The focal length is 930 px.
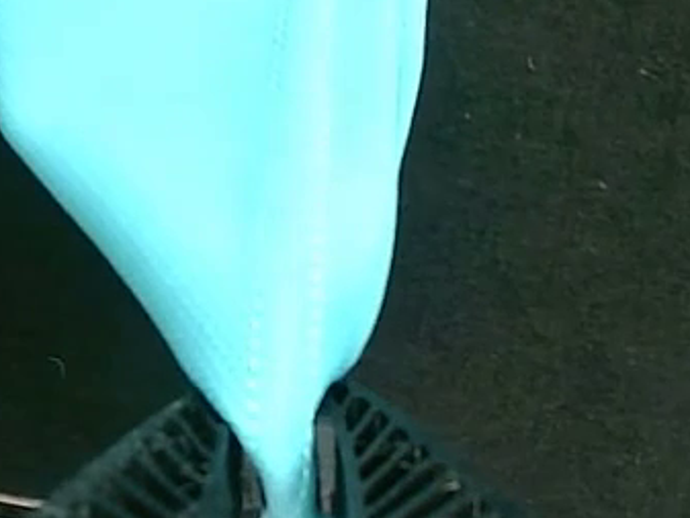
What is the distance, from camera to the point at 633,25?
0.661 feet

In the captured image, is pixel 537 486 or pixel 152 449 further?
pixel 537 486

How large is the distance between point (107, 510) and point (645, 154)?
0.152m

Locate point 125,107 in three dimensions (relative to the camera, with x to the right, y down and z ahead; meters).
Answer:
(-0.031, -0.022, 0.132)

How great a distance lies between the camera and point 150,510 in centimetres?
10.1

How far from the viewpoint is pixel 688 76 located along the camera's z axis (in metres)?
0.206

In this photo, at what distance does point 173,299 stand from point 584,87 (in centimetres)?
11.6

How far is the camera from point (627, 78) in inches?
8.05

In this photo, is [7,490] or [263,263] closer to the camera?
[263,263]

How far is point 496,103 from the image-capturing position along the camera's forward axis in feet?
0.665

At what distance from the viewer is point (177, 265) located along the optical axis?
0.128m

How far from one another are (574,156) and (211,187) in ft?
0.344

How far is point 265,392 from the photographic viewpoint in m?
0.122

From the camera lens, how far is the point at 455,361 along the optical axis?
21.7 centimetres

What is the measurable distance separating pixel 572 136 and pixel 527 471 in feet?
0.266

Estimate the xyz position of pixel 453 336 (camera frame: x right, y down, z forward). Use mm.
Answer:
(25, 18, 216)
